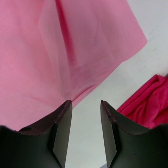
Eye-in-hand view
How far off is the dark crimson t-shirt at (164,101) from whoever took this picture (cm)? 27.2 centimetres
How far off is the spot at pixel (68,86) from whoever took this picture (cm)? 20.9 centimetres
How far off is the spot at pixel (33,6) from whoever took this picture (cm)? 13.9 centimetres
How far off is the spot at pixel (65,32) from whoever took this picture (cm)? 16.0 centimetres
